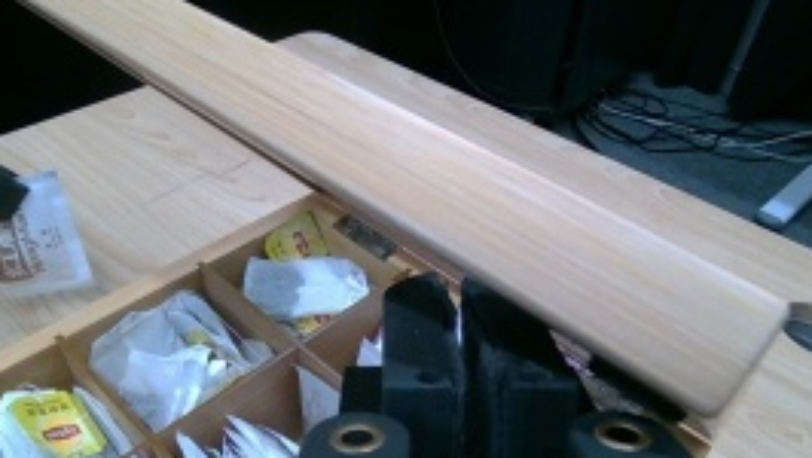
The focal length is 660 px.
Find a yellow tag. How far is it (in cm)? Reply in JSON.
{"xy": [47, 410], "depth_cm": 25.6}
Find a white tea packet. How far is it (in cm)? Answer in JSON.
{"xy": [35, 242], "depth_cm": 35.4}
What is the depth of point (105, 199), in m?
0.463
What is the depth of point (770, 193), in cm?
176.4
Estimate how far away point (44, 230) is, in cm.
35.2
